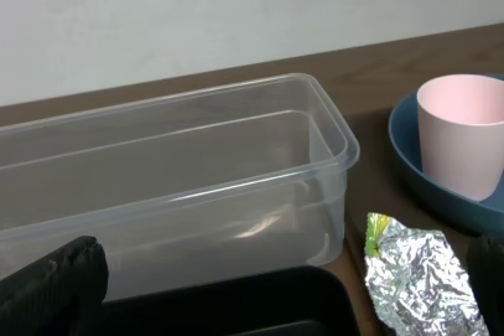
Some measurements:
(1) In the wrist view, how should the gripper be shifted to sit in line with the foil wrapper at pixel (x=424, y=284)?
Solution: Move the gripper 0.084 m right and 0.124 m down.
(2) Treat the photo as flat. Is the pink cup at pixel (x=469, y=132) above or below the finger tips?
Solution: The pink cup at pixel (x=469, y=132) appears above the finger tips in the photo.
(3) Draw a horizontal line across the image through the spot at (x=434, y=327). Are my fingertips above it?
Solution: Yes.
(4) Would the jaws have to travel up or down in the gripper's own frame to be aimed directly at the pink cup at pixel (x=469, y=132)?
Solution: To aim directly at the pink cup at pixel (x=469, y=132), the end effector must shift, in its own frame, down.
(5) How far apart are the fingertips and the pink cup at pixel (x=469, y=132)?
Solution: About 0.216 m from the pink cup at pixel (x=469, y=132).
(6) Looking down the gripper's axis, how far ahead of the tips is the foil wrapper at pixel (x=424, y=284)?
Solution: 0.099 m more.
